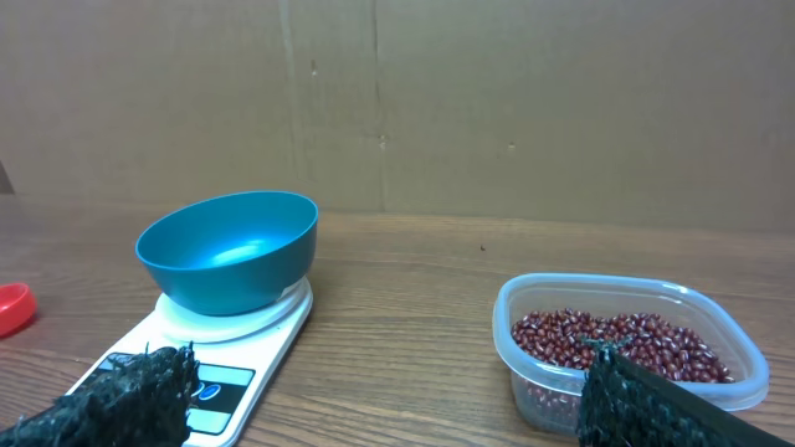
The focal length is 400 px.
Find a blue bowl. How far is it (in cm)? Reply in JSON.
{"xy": [225, 252], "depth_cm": 44.9}
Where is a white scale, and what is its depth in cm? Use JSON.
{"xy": [241, 342], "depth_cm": 35.0}
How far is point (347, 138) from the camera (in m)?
0.62
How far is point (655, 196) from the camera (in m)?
0.55
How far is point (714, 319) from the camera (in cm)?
28.2
